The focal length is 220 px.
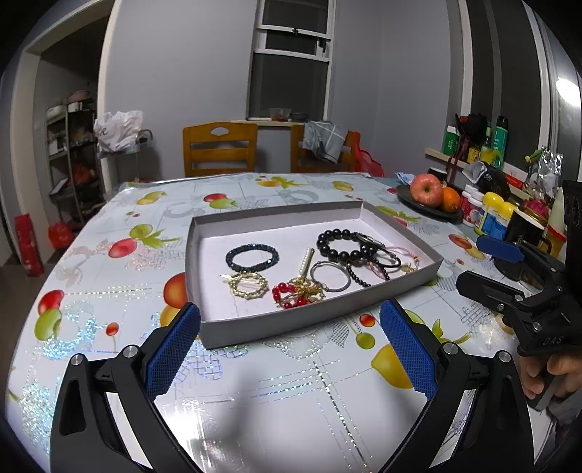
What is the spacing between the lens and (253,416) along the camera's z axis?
4.70 inches

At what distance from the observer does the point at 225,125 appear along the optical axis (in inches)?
41.64

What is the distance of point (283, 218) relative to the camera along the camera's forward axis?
34.7cm

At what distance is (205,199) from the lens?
44.6 cm

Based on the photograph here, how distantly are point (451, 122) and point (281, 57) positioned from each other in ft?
3.522

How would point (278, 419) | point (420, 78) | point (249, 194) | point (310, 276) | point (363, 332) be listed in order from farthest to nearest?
point (420, 78)
point (249, 194)
point (310, 276)
point (363, 332)
point (278, 419)

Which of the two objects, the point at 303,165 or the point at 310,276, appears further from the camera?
the point at 303,165

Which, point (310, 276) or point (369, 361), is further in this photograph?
point (310, 276)

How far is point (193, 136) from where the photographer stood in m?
1.032

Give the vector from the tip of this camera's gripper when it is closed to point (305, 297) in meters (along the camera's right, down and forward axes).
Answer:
(0.014, 0.023, 0.092)

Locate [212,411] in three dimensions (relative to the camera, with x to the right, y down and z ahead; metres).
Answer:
(-0.056, 0.121, 0.117)

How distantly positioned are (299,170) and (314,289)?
3.651 ft

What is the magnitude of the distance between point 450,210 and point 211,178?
2.089 feet

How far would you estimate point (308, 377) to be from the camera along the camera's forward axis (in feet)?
0.495

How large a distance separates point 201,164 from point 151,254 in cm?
105.0

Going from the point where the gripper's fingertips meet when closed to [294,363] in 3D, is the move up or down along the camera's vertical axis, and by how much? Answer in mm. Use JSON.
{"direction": "down", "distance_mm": 65}

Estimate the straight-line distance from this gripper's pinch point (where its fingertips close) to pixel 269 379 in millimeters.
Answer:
75

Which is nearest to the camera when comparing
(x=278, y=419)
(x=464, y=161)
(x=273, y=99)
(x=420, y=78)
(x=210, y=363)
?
(x=278, y=419)

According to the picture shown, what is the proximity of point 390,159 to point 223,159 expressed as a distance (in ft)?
3.371

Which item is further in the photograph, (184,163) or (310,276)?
(184,163)

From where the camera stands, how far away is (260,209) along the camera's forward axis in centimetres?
32.8

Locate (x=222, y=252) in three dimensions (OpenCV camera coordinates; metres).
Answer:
(-0.090, 0.016, 0.284)

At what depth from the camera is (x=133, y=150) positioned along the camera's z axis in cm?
84.7

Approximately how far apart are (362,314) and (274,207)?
20.1 cm

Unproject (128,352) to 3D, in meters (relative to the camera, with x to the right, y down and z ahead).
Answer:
(-0.062, 0.042, 0.060)

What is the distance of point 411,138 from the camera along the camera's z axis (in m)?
1.073

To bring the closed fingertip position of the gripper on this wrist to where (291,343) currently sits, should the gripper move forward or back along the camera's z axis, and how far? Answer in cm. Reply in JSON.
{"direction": "forward", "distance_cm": 4.9}
